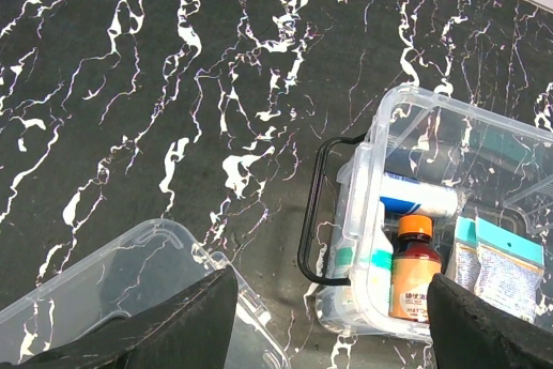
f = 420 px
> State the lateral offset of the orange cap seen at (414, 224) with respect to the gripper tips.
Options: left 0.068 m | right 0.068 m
right 0.068 m
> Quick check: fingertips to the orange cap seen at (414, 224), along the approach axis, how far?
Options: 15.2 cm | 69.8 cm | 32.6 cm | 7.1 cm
15.2 cm
